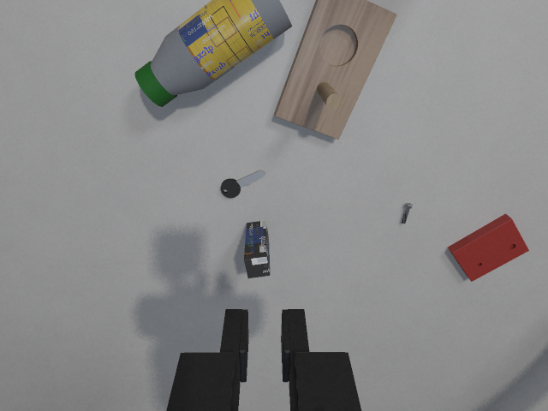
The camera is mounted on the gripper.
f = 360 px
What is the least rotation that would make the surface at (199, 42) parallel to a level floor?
14 degrees
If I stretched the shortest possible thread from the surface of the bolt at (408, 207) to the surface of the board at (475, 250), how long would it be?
2.3 inches
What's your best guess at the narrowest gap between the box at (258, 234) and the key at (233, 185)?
1.2 inches
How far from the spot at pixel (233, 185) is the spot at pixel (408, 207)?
6.5 inches
